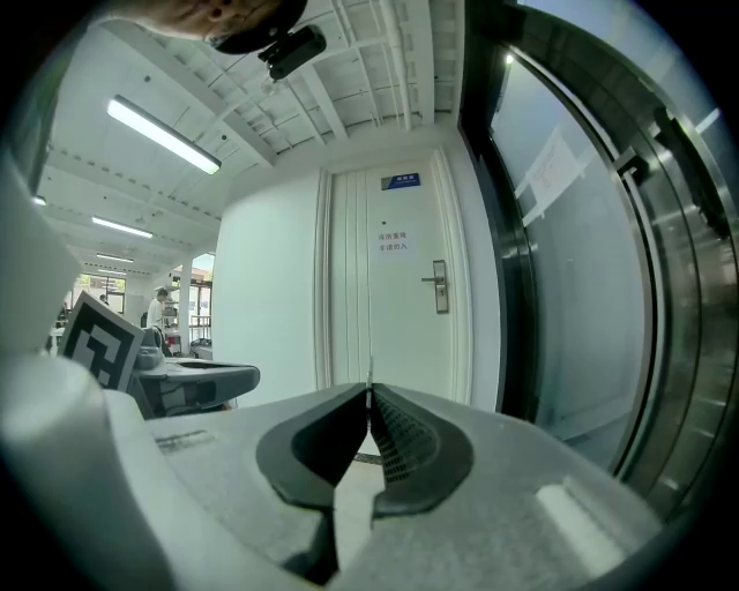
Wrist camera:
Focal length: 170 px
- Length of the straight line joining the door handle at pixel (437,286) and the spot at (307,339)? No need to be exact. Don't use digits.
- Ninety-one centimetres
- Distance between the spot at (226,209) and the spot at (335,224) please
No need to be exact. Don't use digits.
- One hundred fifty-nine centimetres
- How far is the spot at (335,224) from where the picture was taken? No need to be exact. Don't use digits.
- One hundred twenty-one centimetres
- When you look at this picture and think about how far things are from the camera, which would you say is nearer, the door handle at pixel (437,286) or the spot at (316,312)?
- The door handle at pixel (437,286)
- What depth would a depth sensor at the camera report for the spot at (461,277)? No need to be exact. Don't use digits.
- Ninety-two centimetres
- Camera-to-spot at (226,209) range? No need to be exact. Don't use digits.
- One hundred sixty centimetres
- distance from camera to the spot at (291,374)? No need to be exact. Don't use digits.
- One hundred sixteen centimetres
